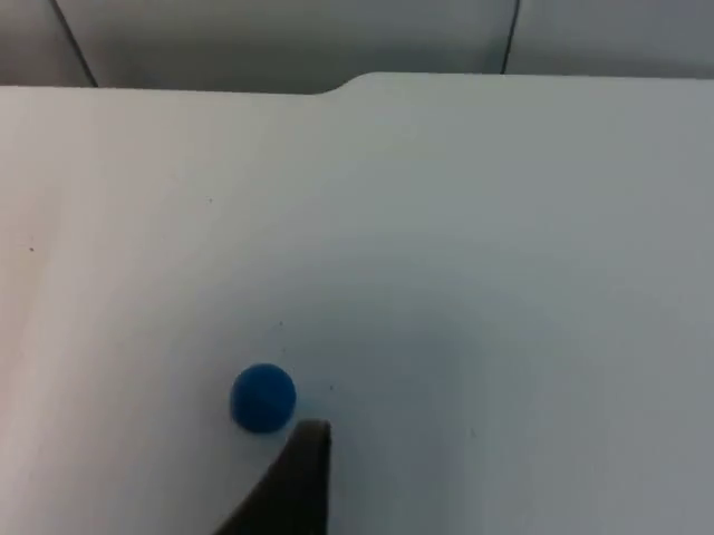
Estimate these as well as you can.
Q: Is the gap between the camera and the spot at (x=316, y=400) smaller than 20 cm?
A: No.
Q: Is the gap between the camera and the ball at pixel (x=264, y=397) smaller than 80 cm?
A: Yes.
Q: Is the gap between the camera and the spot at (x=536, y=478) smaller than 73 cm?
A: Yes.
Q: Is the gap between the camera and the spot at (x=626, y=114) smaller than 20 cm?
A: No.
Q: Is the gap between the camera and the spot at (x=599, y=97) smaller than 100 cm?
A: Yes.
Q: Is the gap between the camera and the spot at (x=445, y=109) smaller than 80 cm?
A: Yes.
